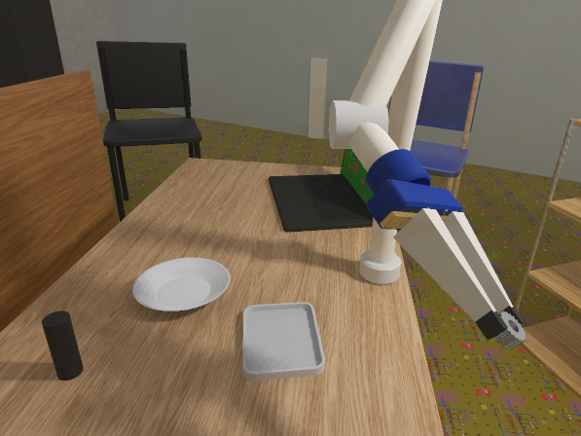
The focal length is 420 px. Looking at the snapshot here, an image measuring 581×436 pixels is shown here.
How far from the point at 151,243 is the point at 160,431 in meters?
0.430

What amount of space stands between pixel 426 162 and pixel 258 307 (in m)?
1.392

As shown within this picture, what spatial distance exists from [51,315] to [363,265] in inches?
17.99

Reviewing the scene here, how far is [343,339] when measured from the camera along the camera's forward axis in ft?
1.991

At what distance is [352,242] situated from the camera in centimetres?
85.9

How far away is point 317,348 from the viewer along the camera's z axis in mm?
586

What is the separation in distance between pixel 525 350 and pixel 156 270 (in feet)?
4.298

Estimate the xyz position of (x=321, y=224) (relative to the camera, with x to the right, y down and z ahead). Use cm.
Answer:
(6.8, 1.4, 90.5)

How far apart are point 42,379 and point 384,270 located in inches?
19.72

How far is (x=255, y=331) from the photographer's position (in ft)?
2.028

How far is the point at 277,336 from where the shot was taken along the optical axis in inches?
23.97

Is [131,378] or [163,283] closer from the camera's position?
[131,378]

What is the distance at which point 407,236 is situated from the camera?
0.389 meters

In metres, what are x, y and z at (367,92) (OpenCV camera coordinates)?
(0.087, -0.141, 0.472)

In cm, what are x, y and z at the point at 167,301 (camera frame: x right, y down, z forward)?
(-18.8, 12.9, 68.0)

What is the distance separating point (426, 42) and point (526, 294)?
154.8 centimetres

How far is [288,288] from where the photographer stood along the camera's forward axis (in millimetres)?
717

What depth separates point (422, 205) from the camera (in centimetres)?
38.9

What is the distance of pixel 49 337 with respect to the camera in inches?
20.34
